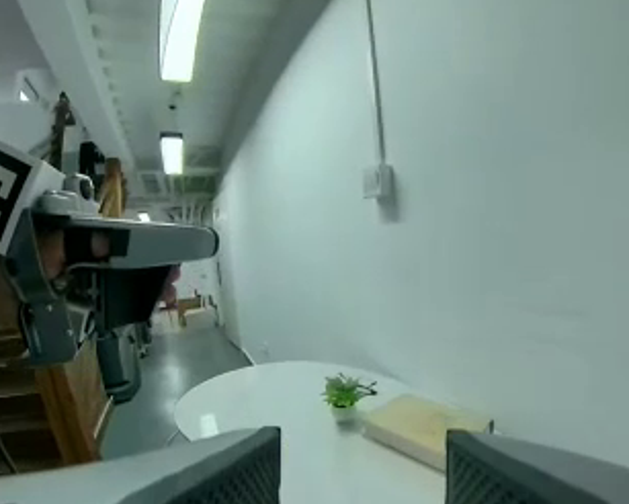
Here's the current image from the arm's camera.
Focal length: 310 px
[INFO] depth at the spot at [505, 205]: 51.0 cm.
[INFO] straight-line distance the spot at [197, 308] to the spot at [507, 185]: 473.4 cm.
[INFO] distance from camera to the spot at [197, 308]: 460.9 cm.
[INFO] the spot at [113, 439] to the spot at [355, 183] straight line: 230.4 cm.
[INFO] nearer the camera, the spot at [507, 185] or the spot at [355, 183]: The spot at [507, 185].
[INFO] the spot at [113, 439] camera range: 178.4 cm.
